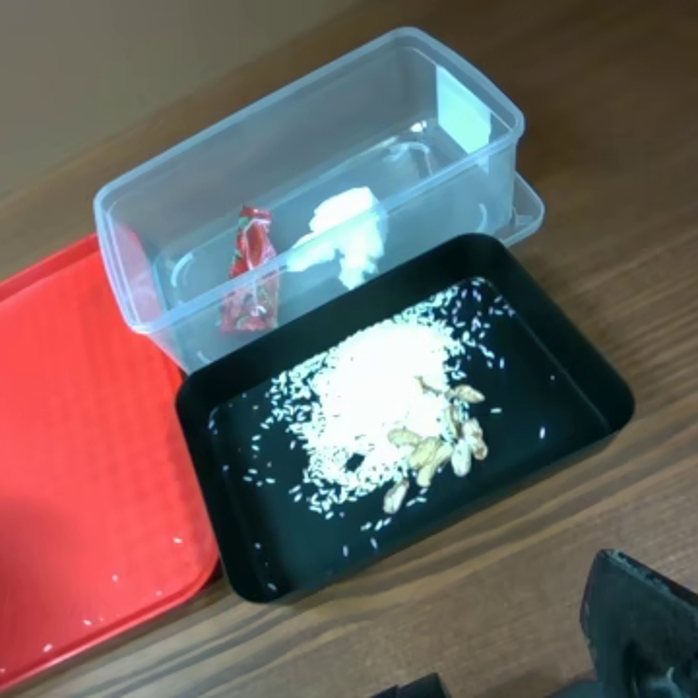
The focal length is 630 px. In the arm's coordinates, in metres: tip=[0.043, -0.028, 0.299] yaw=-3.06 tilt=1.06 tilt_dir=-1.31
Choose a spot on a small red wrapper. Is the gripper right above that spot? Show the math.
Small red wrapper: at (251, 303)
Going straight down, the gripper lands: below the image
Error right in the image: about -0.101 m
Error up in the image: about 0.257 m
Image right, in the arm's axes = (cos(yaw), sin(yaw)) = (cos(-3.06), sin(-3.06)) = (-0.997, -0.082)
Image up, in the arm's axes = (-sin(yaw), cos(yaw)) = (0.082, -0.997)
Move = error right * image right + error up * image up = -0.101 * (-0.997, -0.082) + 0.257 * (0.082, -0.997) = (0.122, -0.248) m
Goal = tip + move = (0.043, -0.028) + (0.122, -0.248) = (0.165, -0.276) m
Distance to move = sqrt(0.122^2 + (-0.248)^2) = 0.276 m
Lined up (within 0.02 m)? 0.276 >= 0.02, so no
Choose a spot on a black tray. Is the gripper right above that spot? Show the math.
Black tray: at (551, 386)
Going straight down, the gripper lands: below the image
Error right in the image: about 0.091 m
Error up in the image: about 0.193 m
Image right, in the arm's axes = (cos(yaw), sin(yaw)) = (cos(-3.06), sin(-3.06)) = (-0.997, -0.082)
Image up, in the arm's axes = (-sin(yaw), cos(yaw)) = (0.082, -0.997)
Move = error right * image right + error up * image up = 0.091 * (-0.997, -0.082) + 0.193 * (0.082, -0.997) = (-0.075, -0.200) m
Goal = tip + move = (0.043, -0.028) + (-0.075, -0.200) = (-0.032, -0.228) m
Distance to move = sqrt((-0.075)^2 + (-0.200)^2) = 0.214 m
Lined up (within 0.02 m)? 0.214 >= 0.02, so no
